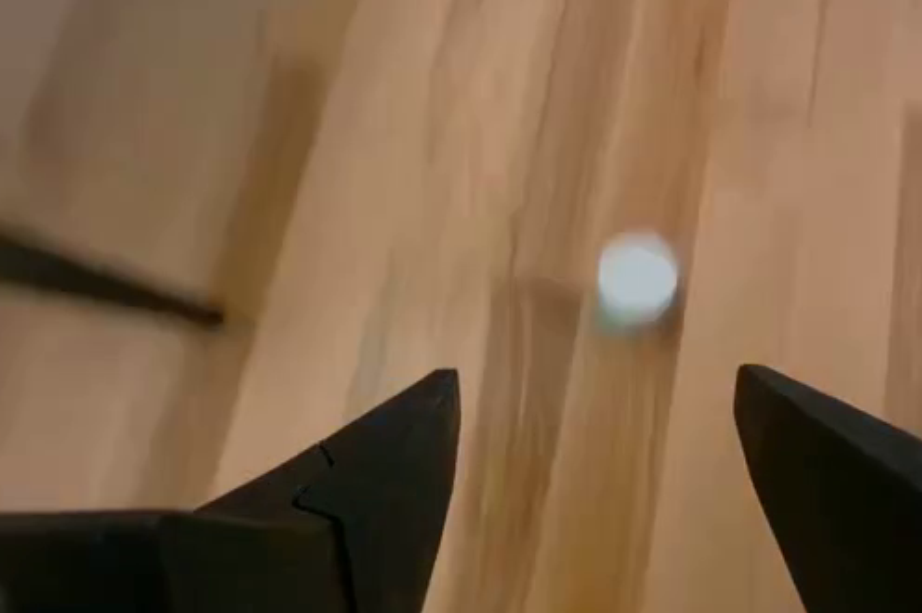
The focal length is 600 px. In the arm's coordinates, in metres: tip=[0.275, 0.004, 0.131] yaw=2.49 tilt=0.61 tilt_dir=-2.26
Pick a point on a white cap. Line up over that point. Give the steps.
White cap: at (636, 268)
Where the gripper would land: (560, 426)
Offset right in the picture ≈ 0.023 m
Offset up in the picture ≈ 0.048 m
Picture right, in the arm's axes = (cos(yaw), sin(yaw)) = (cos(2.49), sin(2.49)) = (-0.795, 0.606)
Picture up, in the arm's axes = (-sin(yaw), cos(yaw)) = (-0.606, -0.795)
Move = offset right × picture right + offset up × picture up = 0.023 × (-0.795, 0.606) + 0.048 × (-0.606, -0.795) = (-0.047, -0.024) m
Goal = tip + move = (0.275, 0.004) + (-0.047, -0.024) = (0.228, -0.020) m
Distance to move = √((-0.047)² + (-0.024)²) = 0.053 m
Lined up before moving (within 0.02 m)? 0.053 ≥ 0.02, so no
